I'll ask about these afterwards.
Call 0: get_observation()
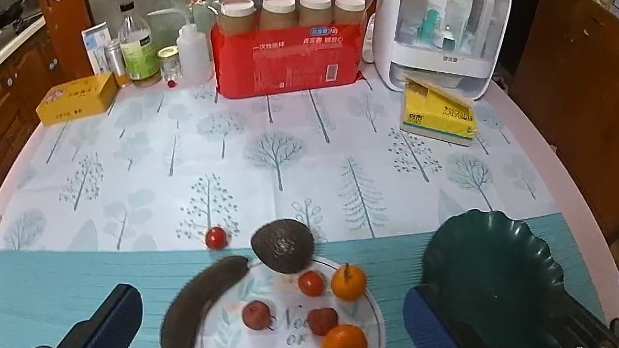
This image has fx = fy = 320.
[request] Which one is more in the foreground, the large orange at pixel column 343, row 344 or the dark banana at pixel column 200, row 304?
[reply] large orange
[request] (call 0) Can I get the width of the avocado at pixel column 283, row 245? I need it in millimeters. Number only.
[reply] 62
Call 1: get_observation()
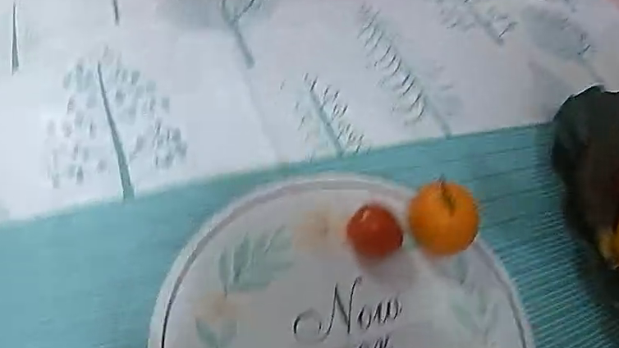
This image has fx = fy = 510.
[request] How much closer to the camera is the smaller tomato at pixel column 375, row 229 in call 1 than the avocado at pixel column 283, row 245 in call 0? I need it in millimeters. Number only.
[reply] 83
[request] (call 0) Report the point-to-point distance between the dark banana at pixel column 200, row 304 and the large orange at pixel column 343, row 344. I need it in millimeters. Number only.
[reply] 152
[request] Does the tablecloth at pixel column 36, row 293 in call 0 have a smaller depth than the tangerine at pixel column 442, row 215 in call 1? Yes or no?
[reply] No.
